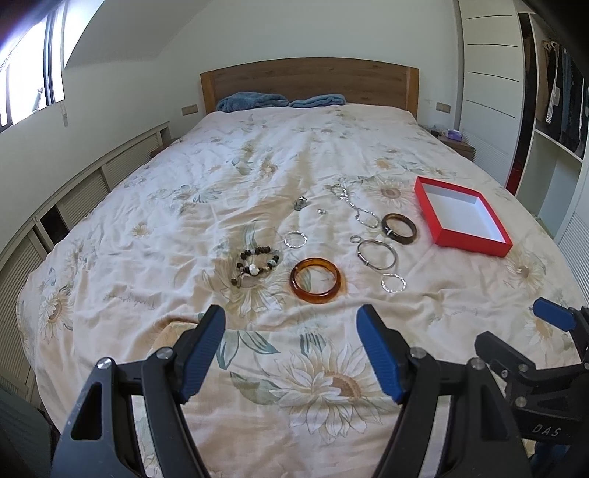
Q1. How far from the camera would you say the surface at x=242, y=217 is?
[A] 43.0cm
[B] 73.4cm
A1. [A]

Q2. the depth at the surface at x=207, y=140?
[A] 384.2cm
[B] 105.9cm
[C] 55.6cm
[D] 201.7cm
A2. [B]

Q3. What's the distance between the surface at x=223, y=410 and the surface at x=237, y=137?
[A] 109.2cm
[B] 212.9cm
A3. [A]

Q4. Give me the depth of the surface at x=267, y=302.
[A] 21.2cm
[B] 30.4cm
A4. [B]

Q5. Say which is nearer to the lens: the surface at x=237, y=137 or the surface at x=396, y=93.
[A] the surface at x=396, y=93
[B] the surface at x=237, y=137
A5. [B]

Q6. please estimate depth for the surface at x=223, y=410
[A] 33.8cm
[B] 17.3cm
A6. [B]

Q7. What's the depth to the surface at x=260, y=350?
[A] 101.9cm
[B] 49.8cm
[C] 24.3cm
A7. [C]

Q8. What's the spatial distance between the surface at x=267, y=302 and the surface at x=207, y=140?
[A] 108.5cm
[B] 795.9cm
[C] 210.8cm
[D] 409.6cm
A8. [A]

